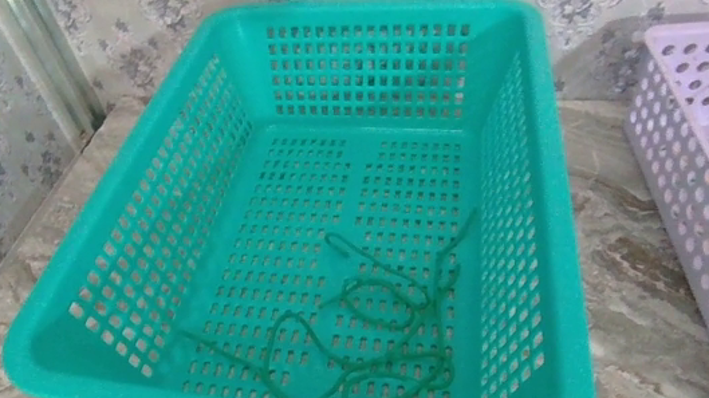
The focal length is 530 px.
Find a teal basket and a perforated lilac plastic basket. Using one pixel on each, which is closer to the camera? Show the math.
Teal basket: at (319, 257), depth ~ 38.9 cm
Perforated lilac plastic basket: at (682, 117), depth ~ 33.7 cm
Depths: 33.7 < 38.9
Closer to the camera: perforated lilac plastic basket
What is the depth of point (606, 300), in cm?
34.1
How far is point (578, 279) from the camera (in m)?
0.233
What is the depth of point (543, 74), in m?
0.329
